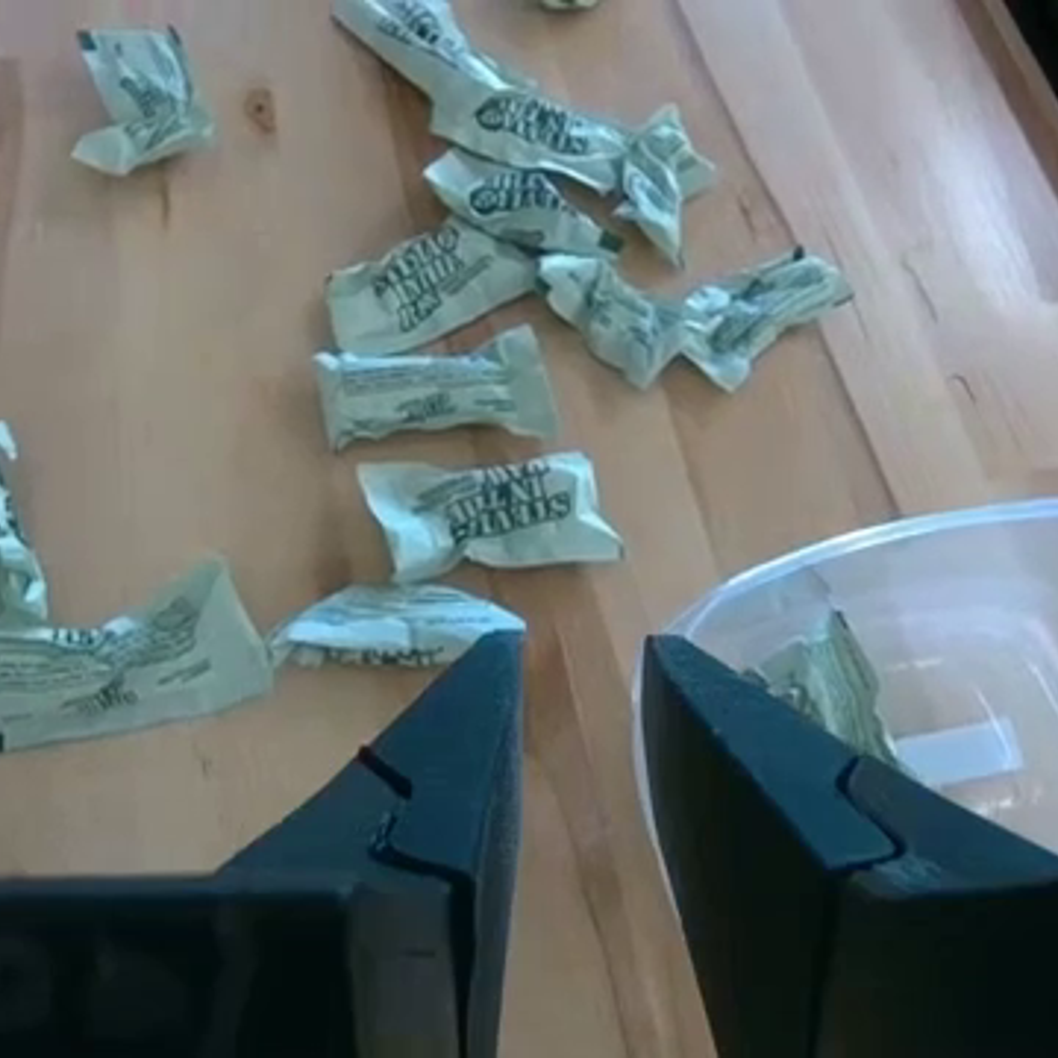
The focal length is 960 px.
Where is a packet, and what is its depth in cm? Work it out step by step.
Position in the image: (501, 515)
Endpoints: (379, 525), (598, 500)
Apparent span = sqrt((598 - 379)^2 + (525 - 500)^2) = 220 px
True span: about 5.2 cm
Distance from the camera = focal length * true span / apparent span = 960 * 5.2 / 220 = 22.7 cm
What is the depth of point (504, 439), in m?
0.236
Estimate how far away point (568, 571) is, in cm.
22.7
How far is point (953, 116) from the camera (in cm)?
32.0
